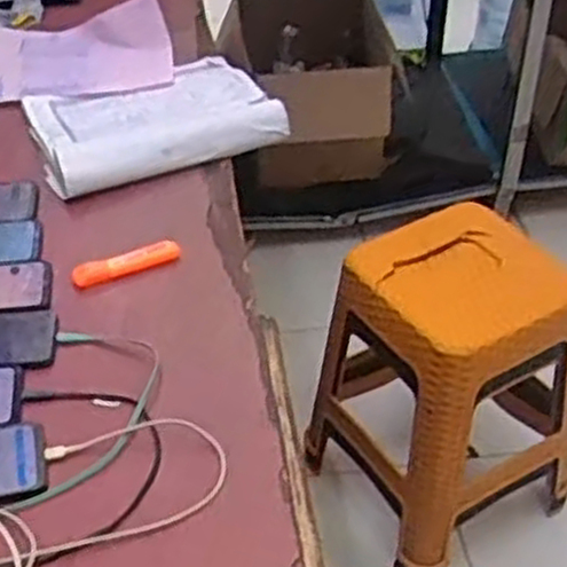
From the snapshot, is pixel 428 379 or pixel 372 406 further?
pixel 372 406

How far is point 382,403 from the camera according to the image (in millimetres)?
2009

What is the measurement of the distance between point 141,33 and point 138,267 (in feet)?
1.797

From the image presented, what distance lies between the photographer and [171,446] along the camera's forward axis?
79.8cm

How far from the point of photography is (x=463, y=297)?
152.9 centimetres

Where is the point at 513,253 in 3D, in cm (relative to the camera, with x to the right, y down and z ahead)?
(39.2, -5.0, 158.4)

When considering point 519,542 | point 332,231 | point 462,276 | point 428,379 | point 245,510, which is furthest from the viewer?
point 332,231

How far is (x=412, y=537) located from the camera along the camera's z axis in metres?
1.568

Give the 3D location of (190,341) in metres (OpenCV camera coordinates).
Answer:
(-0.092, 0.058, 0.904)

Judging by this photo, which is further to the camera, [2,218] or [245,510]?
[2,218]

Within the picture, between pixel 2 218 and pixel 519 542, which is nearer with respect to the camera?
pixel 2 218

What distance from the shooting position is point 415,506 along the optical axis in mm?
1526

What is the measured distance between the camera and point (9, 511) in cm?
74.3

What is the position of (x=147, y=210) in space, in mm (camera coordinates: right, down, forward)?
(-159, -85, 1066)

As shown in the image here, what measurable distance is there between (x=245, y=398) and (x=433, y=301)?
715 mm

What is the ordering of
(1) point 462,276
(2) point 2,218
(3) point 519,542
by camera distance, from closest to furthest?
1. (2) point 2,218
2. (1) point 462,276
3. (3) point 519,542

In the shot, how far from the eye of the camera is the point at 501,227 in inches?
63.64

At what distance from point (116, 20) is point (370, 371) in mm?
781

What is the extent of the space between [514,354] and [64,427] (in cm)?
77.7

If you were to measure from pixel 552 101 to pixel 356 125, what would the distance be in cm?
56.0

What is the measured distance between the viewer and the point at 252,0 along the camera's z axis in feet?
8.343

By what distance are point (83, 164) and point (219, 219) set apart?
18.7 cm

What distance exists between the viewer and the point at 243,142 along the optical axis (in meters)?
1.160
